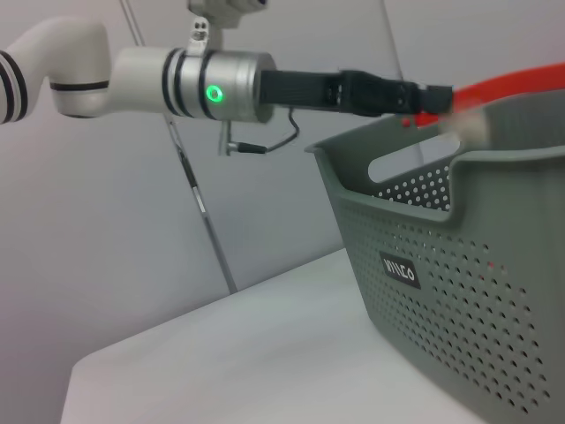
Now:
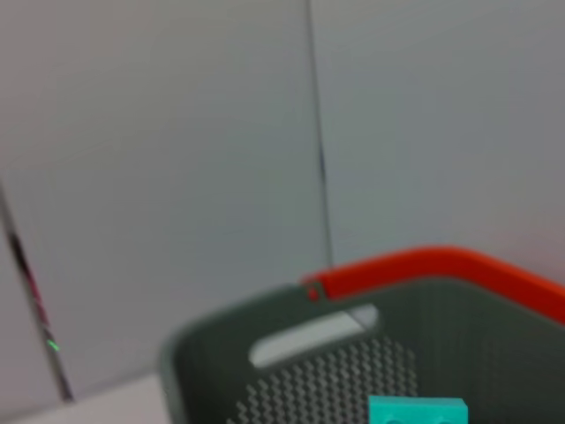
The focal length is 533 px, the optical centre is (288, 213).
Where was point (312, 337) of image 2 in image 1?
hidden
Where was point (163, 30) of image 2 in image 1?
out of view
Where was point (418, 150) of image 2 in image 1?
[482, 61]
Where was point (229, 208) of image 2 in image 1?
[332, 126]
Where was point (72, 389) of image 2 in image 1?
[235, 284]
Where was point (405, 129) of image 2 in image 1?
[467, 45]
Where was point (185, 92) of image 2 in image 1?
[289, 37]
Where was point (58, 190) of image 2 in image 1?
[210, 120]
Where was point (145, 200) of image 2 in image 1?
[270, 124]
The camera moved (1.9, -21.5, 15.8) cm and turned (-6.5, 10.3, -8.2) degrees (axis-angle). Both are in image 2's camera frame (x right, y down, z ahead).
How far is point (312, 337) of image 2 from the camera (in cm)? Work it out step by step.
Same point in image 1: hidden, so can't triangulate
Estimated depth: about 67.2 cm
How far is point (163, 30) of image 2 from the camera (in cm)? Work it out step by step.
Same point in image 1: out of view, so can't triangulate
Estimated depth: about 53.9 cm
